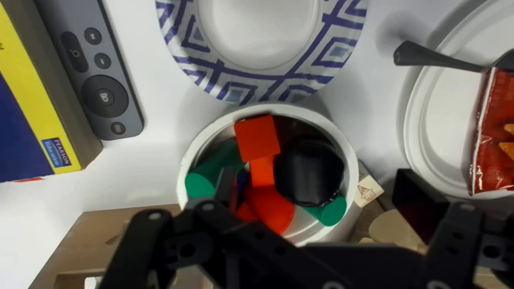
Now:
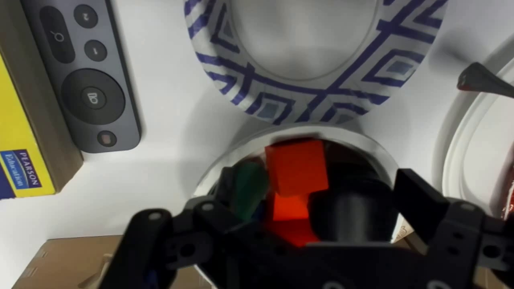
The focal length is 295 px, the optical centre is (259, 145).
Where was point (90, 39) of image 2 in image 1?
[98, 53]
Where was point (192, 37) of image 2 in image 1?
[167, 44]
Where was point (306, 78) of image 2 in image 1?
[269, 67]
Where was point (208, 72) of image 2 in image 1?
[183, 69]
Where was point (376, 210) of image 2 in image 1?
[322, 168]
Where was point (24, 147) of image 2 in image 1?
[57, 136]
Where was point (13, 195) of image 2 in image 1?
[53, 172]
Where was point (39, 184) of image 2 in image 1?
[70, 163]
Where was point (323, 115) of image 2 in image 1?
[279, 96]
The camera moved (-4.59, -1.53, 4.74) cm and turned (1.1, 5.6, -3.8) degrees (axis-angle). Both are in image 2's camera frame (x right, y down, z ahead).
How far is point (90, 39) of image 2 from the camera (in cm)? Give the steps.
Same point in image 1: (98, 53)
Lens distortion: small
Corrected for the turn = (98, 53) rotated by (-1.1, -5.6, 3.8) degrees = (66, 42)
Disparity in x = 66 − 90 = -24 px
Pixels from centre = 66 − 259 = -193 px
Depth = (focal length × move right − pixels from centre × move ahead) / disparity = (295 × (-4.59) − (-193) × 4.74) / (-24) = (-1354.05 − (-914.82)) / (-24) = -439.23 / (-24) = 18.3 cm
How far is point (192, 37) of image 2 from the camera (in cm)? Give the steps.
Same point in image 1: (167, 44)
Lens distortion: small
Corrected for the turn = (167, 44) rotated by (-1.1, -5.6, 3.8) degrees = (142, 40)
Disparity in x = 142 − 192 = -50 px
Pixels from centre = 142 − 259 = -117 px
Depth = (focal length × move right − pixels from centre × move ahead) / disparity = (295 × (-4.59) − (-117) × 4.74) / (-50) = (-1354.05 − (-554.58)) / (-50) = -799.47 / (-50) = 16.0 cm
